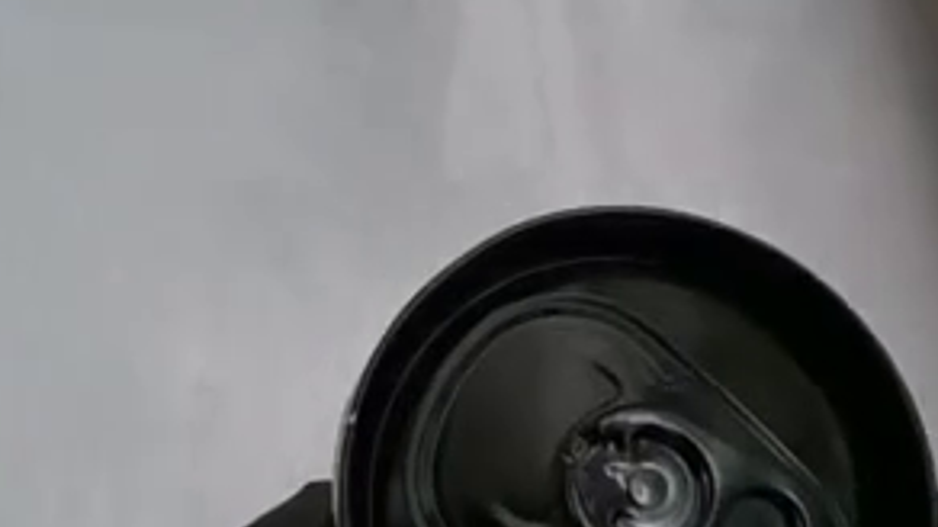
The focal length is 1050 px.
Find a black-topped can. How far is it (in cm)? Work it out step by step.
Location: (637, 480)
Edges: (338, 512), (933, 512)
Apparent span = 933 − 338 = 595 px
True span ≈ 5.5 cm
Distance = focal length × true span / apparent span = 1050 × 5.5 / 595 = 9.7 cm
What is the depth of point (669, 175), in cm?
34.0
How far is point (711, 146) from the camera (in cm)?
34.7
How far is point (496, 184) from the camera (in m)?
0.33
